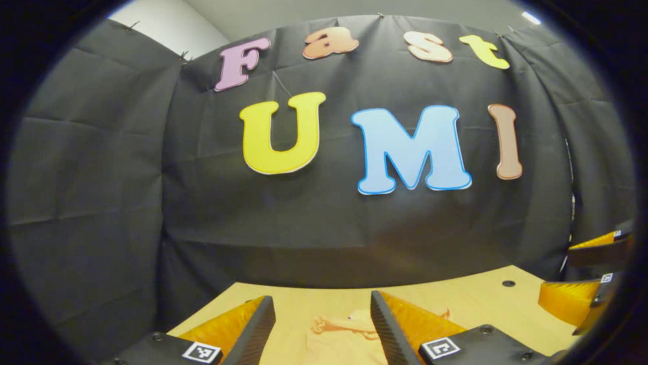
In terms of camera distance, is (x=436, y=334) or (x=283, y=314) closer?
(x=436, y=334)

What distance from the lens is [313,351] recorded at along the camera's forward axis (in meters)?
0.318

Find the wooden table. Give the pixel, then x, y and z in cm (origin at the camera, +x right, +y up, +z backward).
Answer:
(480, 304), at (47.1, -38.9, -39.6)

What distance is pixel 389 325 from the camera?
0.083 meters

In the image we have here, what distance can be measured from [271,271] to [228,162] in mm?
510

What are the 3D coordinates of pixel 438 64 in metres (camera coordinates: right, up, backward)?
(0.499, 0.605, -0.695)

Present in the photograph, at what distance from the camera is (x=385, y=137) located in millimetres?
691

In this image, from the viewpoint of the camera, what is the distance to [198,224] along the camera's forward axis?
774 millimetres

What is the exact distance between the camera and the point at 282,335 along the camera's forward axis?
0.389 meters

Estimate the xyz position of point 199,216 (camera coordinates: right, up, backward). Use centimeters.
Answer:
(-53.1, -15.2, -77.8)

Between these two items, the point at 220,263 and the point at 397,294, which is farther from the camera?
the point at 220,263

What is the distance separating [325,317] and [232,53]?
1.417 metres

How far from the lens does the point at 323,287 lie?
26.59 inches

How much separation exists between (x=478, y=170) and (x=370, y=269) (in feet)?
1.862

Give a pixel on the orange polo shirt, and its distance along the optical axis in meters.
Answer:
(344,357), 0.296 meters

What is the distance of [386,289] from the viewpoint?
2.052 feet

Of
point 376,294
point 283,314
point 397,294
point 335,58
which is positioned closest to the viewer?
point 376,294

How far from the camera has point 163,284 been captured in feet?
2.413

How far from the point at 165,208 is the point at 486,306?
135.1 centimetres
